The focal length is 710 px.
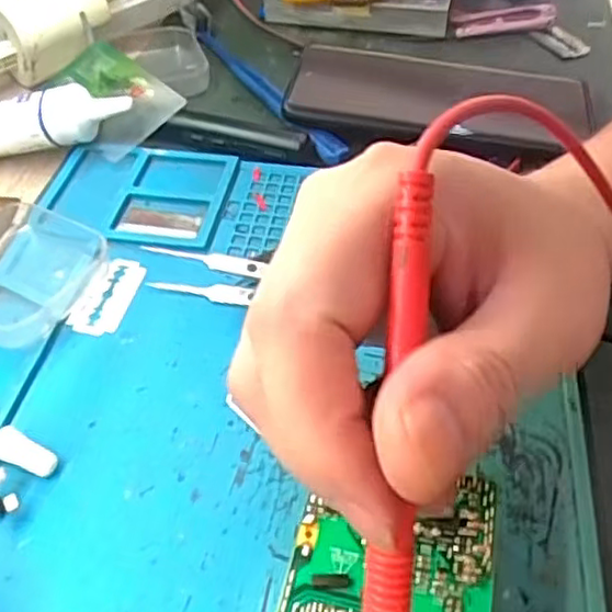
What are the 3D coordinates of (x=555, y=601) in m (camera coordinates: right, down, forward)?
(0.076, 0.089, 0.224)

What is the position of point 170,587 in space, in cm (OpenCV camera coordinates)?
(-4.2, 8.7, 23.1)

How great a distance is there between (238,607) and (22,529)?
0.254ft

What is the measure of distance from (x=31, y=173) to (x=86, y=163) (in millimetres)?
31

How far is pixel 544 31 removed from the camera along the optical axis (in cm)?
45.5

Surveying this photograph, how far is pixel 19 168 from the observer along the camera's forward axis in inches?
14.78

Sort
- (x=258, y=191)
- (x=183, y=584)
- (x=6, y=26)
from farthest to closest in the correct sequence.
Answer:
(x=6, y=26), (x=258, y=191), (x=183, y=584)

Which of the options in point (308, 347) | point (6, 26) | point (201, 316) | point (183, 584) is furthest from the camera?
point (6, 26)

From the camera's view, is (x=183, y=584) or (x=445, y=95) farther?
(x=445, y=95)

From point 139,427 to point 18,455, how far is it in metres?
0.042

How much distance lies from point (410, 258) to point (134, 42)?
365mm

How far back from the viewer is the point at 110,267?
32.0 centimetres

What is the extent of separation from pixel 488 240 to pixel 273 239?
0.189 m

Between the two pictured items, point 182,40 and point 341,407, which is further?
point 182,40

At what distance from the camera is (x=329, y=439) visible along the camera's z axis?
0.133m

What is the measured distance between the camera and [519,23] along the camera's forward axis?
1.504ft

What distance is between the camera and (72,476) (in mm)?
256

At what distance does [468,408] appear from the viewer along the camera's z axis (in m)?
0.128

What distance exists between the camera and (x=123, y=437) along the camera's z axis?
10.45 inches

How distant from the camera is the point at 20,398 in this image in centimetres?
27.5

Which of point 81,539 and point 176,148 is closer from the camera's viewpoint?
point 81,539

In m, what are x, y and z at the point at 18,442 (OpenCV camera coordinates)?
(-0.101, 0.048, 0.257)

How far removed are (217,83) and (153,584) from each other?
297 mm
